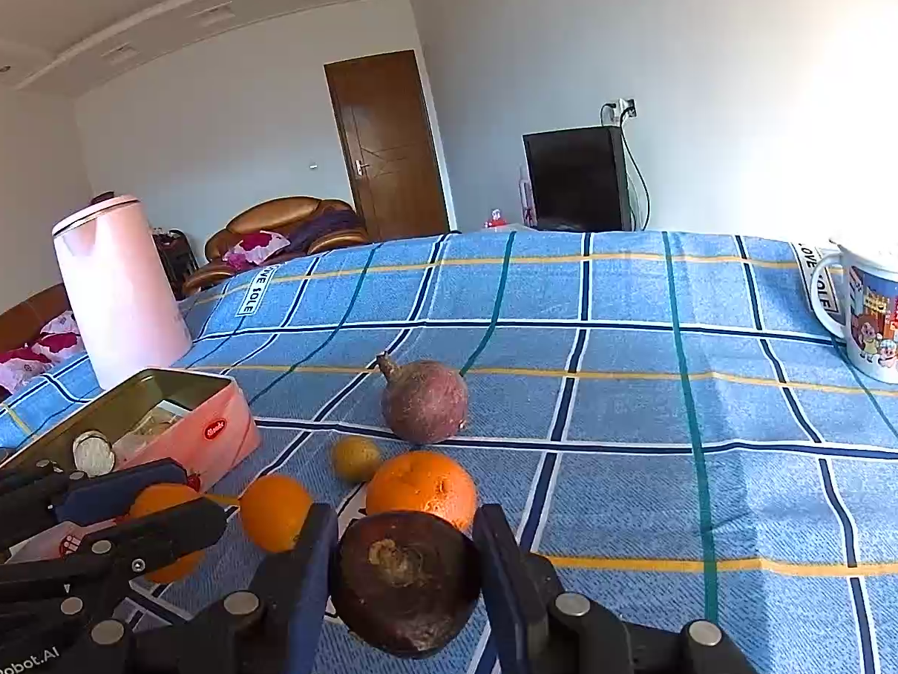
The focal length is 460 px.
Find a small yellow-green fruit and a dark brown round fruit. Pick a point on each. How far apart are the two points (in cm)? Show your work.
Small yellow-green fruit: pixel (357, 458), depth ≈ 23.4 cm
Dark brown round fruit: pixel (406, 572), depth ≈ 10.1 cm
Difference in the image plane ≈ 2.6 cm
Depth difference = 23.4 − 10.1 = 13.3 cm
Distance = √(difference in the image plane² + depth difference²) = √(2.6² + 13.3²) = 13.6 cm
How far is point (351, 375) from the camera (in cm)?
35.9
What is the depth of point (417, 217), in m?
4.309
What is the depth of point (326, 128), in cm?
373.8
